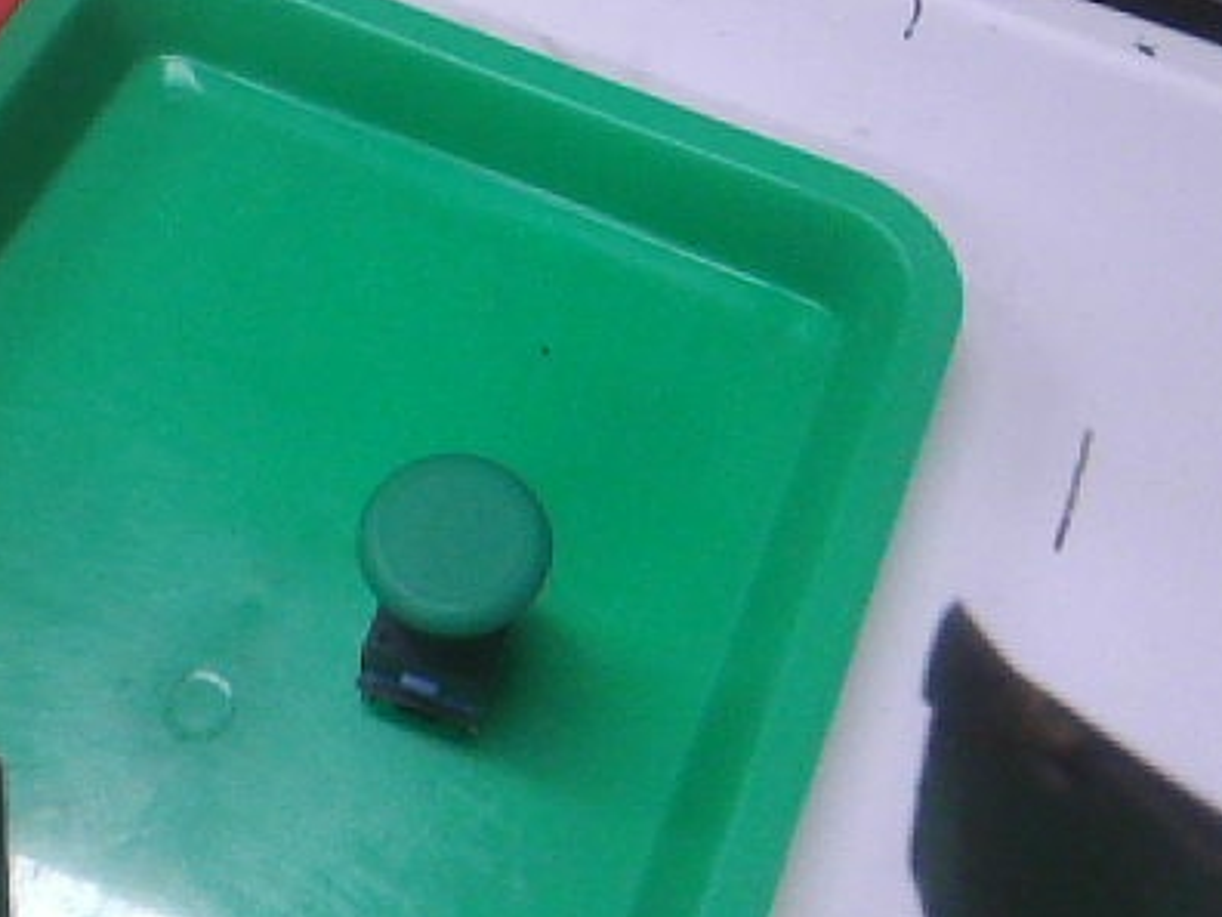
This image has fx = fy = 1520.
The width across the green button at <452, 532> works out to 3.6 centimetres.
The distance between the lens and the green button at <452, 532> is 29.5 centimetres.
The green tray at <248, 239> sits 41.5 centimetres from the camera.
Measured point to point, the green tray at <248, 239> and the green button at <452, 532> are 14.8 centimetres apart.
